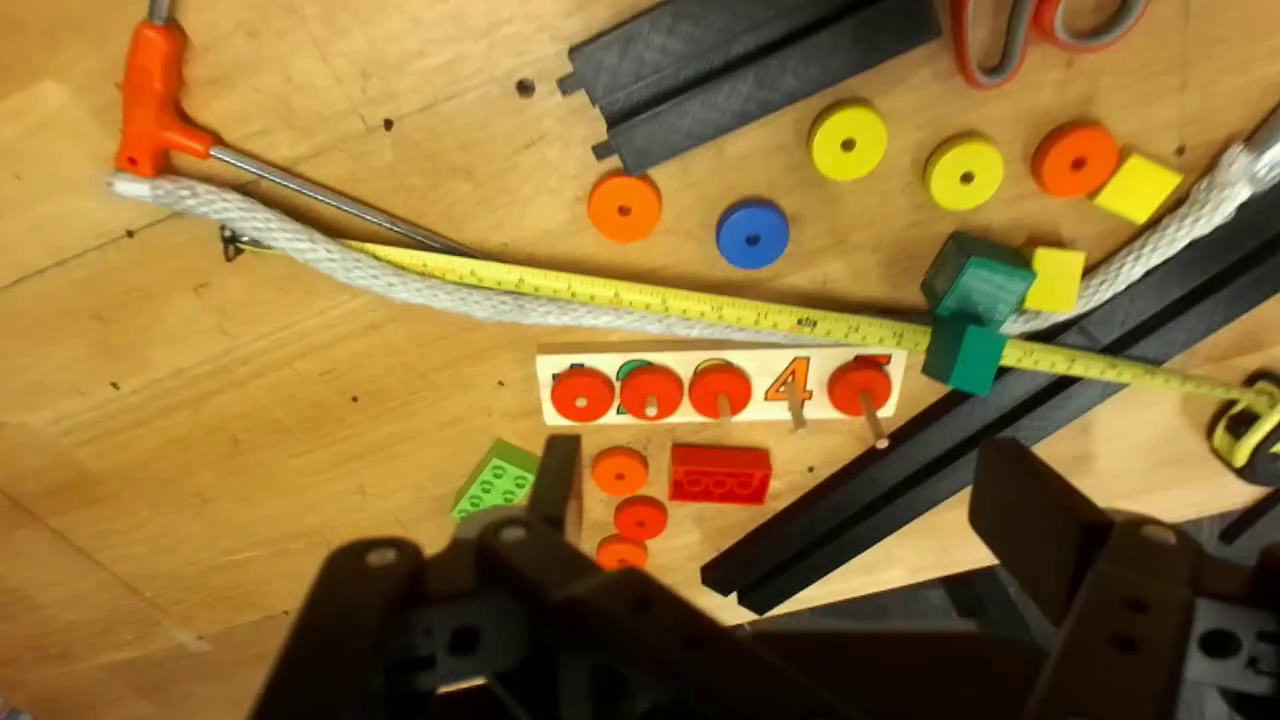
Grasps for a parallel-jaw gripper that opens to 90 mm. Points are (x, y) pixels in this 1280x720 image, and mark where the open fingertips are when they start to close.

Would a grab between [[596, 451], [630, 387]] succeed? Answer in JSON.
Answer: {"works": false, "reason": "finger_hits_object"}

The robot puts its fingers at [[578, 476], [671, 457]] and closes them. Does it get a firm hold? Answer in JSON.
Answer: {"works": false, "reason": "blocked"}

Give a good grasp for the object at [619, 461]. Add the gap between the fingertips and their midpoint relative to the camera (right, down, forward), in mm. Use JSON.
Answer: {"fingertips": [[598, 495], [650, 436]], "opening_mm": 65, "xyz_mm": [-13, 68, 488]}

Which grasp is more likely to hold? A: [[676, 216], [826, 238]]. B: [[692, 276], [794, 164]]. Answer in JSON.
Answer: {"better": "A", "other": "blocked"}

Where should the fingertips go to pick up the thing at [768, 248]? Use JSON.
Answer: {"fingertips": [[697, 248], [807, 214]]}

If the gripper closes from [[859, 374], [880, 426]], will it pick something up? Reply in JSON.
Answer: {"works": true}

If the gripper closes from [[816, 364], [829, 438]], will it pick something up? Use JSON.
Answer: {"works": false, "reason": "misses"}

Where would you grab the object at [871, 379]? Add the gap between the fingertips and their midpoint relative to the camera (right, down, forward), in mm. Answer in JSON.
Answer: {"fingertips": [[812, 425], [900, 378]], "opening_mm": 58, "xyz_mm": [125, 23, 433]}

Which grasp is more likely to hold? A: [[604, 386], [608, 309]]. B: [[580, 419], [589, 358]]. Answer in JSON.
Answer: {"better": "B", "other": "finger_hits_object"}

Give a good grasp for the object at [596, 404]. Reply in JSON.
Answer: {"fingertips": [[583, 355], [585, 420]]}

